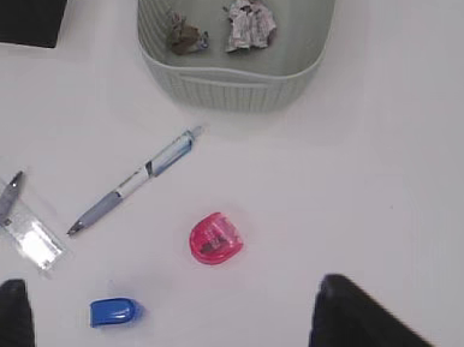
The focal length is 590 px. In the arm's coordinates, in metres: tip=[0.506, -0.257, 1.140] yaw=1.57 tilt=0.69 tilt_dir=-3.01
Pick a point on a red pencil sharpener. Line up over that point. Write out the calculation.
Red pencil sharpener: at (215, 240)
Going straight down, the gripper lands at: (207, 314)
Error right in the image ≈ 0.008 m
Error up in the image ≈ 0.058 m
Image right, in the arm's axes = (cos(yaw), sin(yaw)) = (cos(1.57), sin(1.57)) = (0.001, 1.000)
Image up, in the arm's axes = (-sin(yaw), cos(yaw)) = (-1.000, 0.001)
Move = error right * image right + error up * image up = 0.008 * (0.001, 1.000) + 0.058 * (-1.000, 0.001) = (-0.058, 0.008) m
New position = tip + move = (0.506, -0.257) + (-0.058, 0.008) = (0.448, -0.249) m
Distance to move = sqrt((-0.058)^2 + 0.008^2) = 0.059 m
Lined up to begin with (within 0.02 m)? 0.059 >= 0.02, so no
